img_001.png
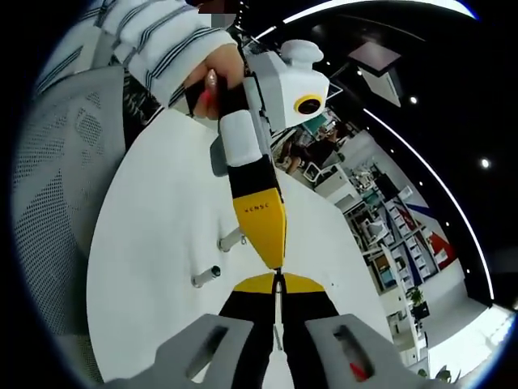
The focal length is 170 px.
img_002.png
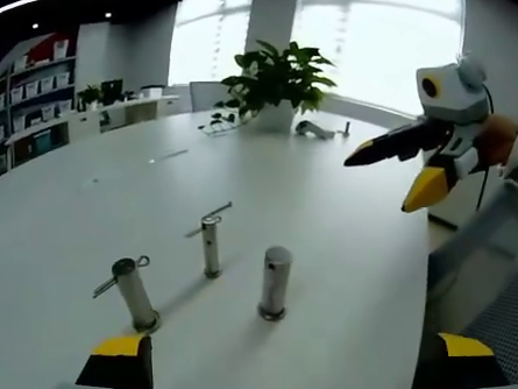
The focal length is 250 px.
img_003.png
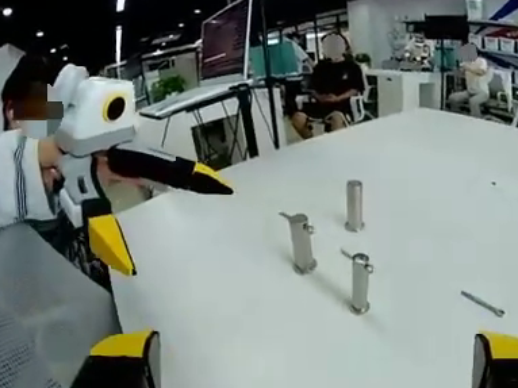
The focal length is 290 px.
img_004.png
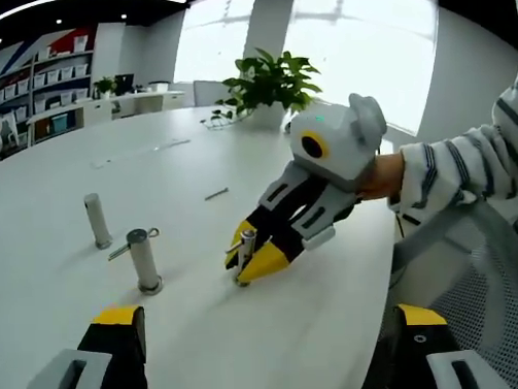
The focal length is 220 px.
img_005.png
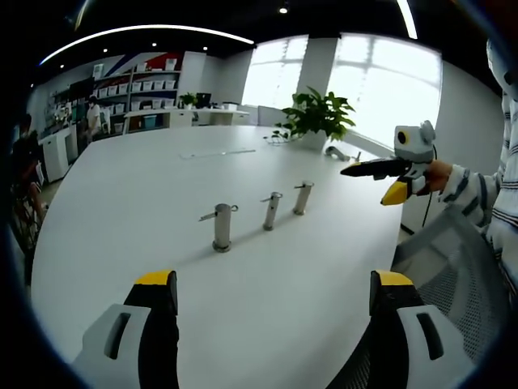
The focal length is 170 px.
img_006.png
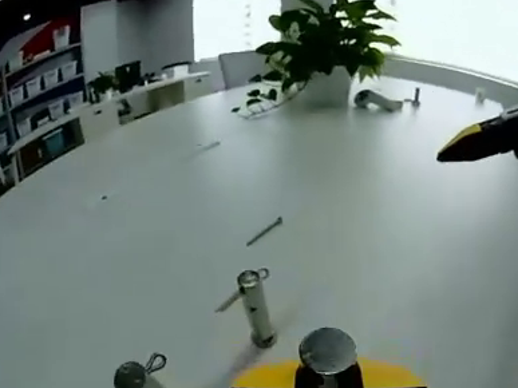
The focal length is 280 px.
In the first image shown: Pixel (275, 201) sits 10 cm from the camera.
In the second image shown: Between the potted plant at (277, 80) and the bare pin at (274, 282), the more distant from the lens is the potted plant.
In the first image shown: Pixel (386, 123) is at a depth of 388 cm.
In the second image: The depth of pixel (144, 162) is 54 cm.
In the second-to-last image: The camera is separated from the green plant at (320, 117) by 83 cm.
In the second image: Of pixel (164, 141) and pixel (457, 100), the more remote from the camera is pixel (164, 141).
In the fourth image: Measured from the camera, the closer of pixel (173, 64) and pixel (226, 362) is pixel (226, 362).
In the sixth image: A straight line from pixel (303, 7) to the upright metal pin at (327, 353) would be 307 cm long.
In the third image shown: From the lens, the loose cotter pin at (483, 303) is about 20 cm away.
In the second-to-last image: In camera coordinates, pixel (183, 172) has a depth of 39 cm.
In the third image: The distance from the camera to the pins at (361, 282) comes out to 22 cm.
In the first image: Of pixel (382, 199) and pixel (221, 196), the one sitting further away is pixel (382, 199).
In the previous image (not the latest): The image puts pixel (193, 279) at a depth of 17 cm.
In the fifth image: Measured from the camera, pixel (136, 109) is 321 cm away.
